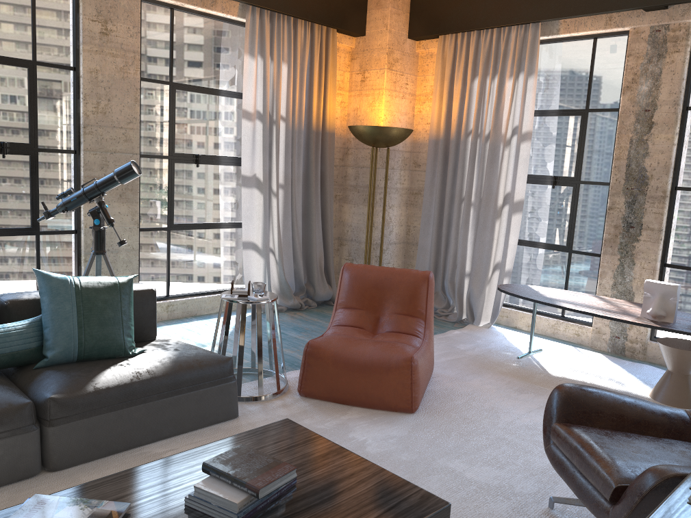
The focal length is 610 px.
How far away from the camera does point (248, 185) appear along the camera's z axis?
18.6ft

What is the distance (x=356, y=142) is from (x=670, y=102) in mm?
3007

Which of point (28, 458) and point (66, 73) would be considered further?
point (66, 73)

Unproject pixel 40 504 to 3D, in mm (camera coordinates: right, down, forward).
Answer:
(-962, 775, 1915)

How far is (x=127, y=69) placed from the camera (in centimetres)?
484

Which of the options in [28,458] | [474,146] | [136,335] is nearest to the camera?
[28,458]

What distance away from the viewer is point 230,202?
5802mm

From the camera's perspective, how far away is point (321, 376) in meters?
3.74

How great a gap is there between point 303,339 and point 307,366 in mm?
1324

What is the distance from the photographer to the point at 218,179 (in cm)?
567

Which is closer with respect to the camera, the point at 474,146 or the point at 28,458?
the point at 28,458

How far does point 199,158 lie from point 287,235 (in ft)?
3.67

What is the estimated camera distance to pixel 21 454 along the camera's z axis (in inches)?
104

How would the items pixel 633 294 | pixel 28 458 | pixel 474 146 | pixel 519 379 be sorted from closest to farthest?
1. pixel 28 458
2. pixel 519 379
3. pixel 633 294
4. pixel 474 146

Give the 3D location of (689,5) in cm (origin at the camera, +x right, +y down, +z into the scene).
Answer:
(261, -192, 459)

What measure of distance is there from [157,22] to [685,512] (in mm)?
4961

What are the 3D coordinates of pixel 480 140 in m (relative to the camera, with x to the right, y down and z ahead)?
(1.30, -1.14, 5.83)

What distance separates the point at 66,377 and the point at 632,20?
4.84 m

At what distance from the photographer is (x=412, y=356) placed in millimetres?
3626

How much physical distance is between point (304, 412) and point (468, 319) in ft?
8.79

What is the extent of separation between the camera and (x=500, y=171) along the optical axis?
562 centimetres

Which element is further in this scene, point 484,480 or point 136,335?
point 136,335

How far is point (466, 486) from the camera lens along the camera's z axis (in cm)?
283
